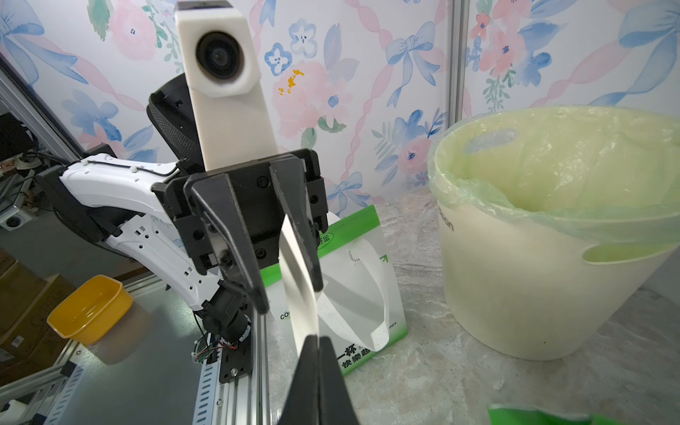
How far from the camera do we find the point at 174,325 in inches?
25.21

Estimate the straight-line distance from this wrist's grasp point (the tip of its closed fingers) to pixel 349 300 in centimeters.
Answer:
28.9

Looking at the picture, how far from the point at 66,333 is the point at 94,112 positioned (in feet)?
1.80

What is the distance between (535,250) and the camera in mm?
249

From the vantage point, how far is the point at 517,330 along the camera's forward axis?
35.0 centimetres

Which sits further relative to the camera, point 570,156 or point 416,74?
point 416,74

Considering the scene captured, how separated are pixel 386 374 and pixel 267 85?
0.65 m

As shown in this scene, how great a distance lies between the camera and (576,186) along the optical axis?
37.7 cm

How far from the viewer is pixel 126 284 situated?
2.737 feet

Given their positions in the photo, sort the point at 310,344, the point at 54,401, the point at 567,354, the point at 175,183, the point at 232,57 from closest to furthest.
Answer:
the point at 310,344 → the point at 232,57 → the point at 175,183 → the point at 567,354 → the point at 54,401

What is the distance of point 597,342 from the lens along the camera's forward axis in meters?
0.38

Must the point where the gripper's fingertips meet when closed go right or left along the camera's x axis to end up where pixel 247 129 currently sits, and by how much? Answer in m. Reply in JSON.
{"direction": "left", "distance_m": 0.050}

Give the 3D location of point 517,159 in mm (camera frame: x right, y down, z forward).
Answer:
(334, -85, 411)

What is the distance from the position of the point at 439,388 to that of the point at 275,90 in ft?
2.23

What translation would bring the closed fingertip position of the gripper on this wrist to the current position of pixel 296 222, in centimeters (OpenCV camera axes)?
(-1.4, -4.6, 1.7)

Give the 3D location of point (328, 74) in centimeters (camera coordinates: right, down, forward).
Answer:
(0.9, -33.5, 61.8)

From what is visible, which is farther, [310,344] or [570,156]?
[570,156]

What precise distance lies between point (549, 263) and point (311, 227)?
28.3 centimetres

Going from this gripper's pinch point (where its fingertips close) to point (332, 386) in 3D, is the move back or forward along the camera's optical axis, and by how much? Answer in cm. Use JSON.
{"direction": "back", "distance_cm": 2.9}

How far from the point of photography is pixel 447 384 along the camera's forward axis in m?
0.39

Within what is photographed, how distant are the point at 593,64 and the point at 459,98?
1.025 feet

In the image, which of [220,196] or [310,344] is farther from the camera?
[220,196]

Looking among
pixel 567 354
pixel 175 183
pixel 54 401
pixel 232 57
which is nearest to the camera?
pixel 232 57

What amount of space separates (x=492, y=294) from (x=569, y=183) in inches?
8.81

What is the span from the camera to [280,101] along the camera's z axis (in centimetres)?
62.1

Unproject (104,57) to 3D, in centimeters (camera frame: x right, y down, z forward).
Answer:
(-46.9, -30.8, 50.5)

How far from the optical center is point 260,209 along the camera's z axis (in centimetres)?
15.8
